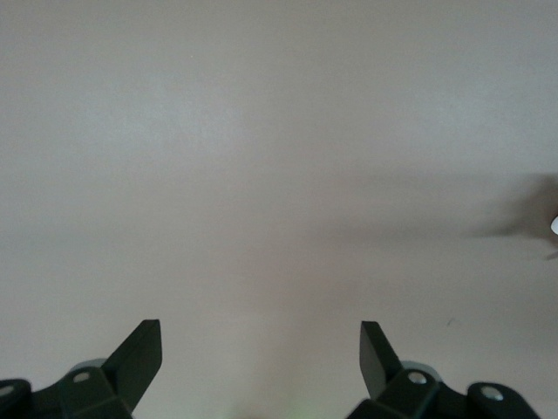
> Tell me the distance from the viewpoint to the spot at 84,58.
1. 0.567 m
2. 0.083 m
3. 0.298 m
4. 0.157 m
1.
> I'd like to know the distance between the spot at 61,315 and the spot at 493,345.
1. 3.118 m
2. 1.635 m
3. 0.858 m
3.
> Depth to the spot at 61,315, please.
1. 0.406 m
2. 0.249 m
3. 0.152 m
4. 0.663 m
4.
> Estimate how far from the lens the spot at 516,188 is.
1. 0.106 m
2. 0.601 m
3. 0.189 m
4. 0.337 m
2.
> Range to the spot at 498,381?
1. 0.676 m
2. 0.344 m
1.
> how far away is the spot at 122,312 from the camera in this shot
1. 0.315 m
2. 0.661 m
2.
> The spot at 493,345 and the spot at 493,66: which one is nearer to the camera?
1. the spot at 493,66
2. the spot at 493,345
1.
